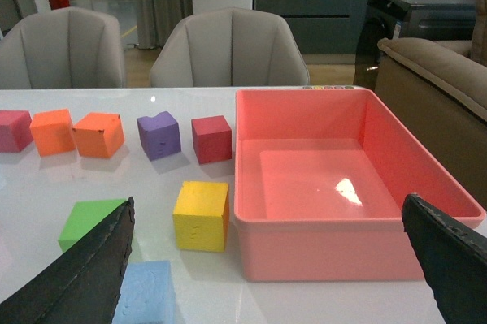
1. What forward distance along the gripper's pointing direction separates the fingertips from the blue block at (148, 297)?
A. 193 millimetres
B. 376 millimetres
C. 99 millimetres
C
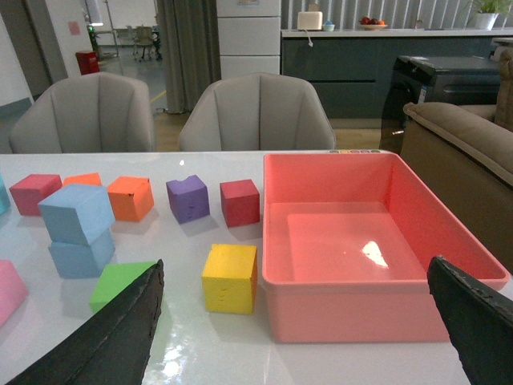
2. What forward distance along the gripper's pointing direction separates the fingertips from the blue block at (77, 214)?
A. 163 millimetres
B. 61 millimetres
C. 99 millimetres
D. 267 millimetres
D
